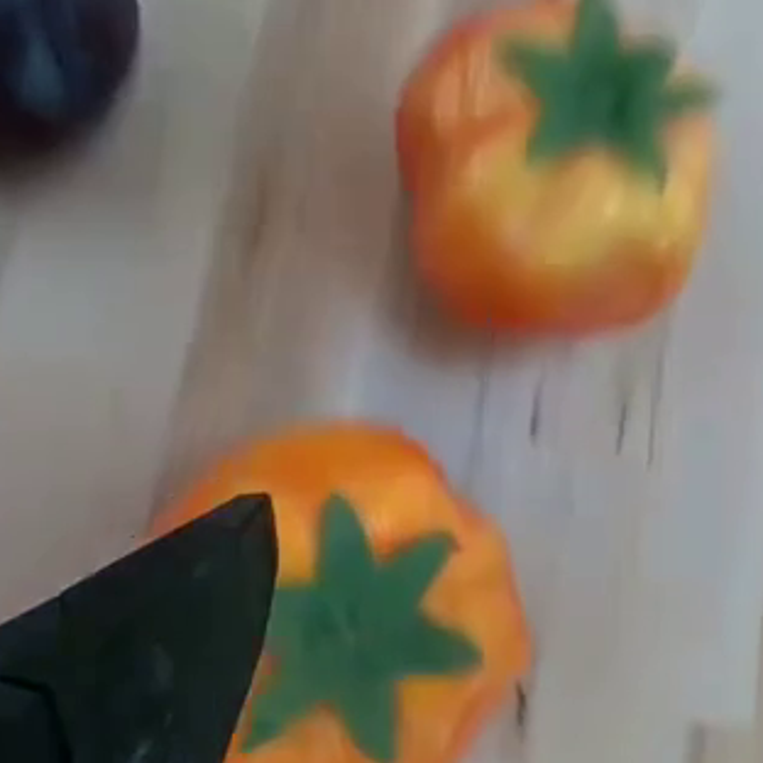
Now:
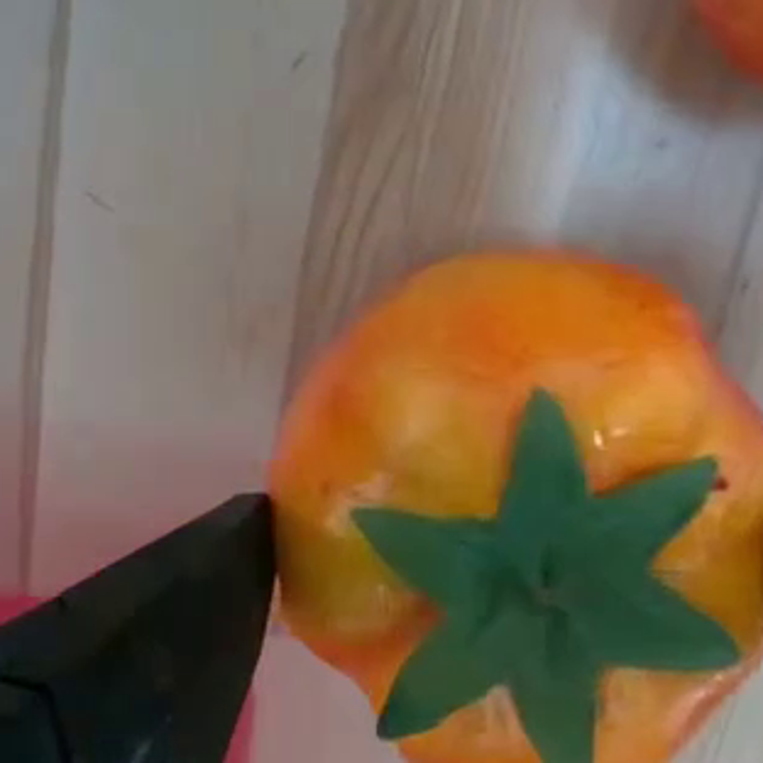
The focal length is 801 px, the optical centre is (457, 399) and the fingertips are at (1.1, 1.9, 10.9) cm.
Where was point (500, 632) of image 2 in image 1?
[320, 659]
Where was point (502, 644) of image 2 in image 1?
[323, 668]
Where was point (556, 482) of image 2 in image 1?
[352, 551]
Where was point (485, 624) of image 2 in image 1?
[310, 654]
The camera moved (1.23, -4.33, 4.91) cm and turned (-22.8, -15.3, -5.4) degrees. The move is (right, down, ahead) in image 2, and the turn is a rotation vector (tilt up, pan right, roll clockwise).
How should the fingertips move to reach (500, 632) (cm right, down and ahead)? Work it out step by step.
Same point in image 1: (320, 659)
Lens distortion: small
With the camera's turn undone = (320, 659) rotated by (22.8, 15.3, 5.4) degrees = (531, 326)
Shift in y = 326 - 632 = -306 px
Pixels from centre = 326 - 399 = -73 px
Depth = (focal length * move down - pixels from centre * move ahead) / shift = (801 * (-4.33) - (-73) * 4.91) / (-306) = (-3468.33 - (-358.43)) / (-306) = -3109.9 / (-306) = 10.2 cm
Right of the camera = (x - centre x) * depth / focal length = (500 - 457) * 10.2 / 801 = 0.5 cm
Down from the camera = (y - centre y) * depth / focal length = (632 - 399) * 10.2 / 801 = 3.0 cm
From the fingertips = (right, down, depth) - fingertips = (0.5, 3.0, 10.2) - (1.1, 1.9, 10.9) = (-0.6, 1.1, -0.7) cm
Between the fingers? yes
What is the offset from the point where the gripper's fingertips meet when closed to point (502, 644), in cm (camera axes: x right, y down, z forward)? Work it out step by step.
Same point in image 1: (323, 668)
Lens distortion: small
With the camera's turn undone = (323, 668) rotated by (22.8, 15.3, 5.4) degrees = (534, 334)
Shift in y = 334 - 644 = -310 px
Pixels from centre = 334 - 399 = -65 px
Depth = (focal length * move down - pixels from centre * move ahead) / shift = (801 * (-4.33) - (-65) * 4.91) / (-310) = (-3468.33 - (-319.15)) / (-310) = -3149.18 / (-310) = 10.2 cm
Right of the camera = (x - centre x) * depth / focal length = (502 - 457) * 10.2 / 801 = 0.6 cm
Down from the camera = (y - centre y) * depth / focal length = (644 - 399) * 10.2 / 801 = 3.1 cm
From the fingertips = (right, down, depth) - fingertips = (0.6, 3.1, 10.2) - (1.1, 1.9, 10.9) = (-0.5, 1.2, -0.7) cm
Between the fingers? yes
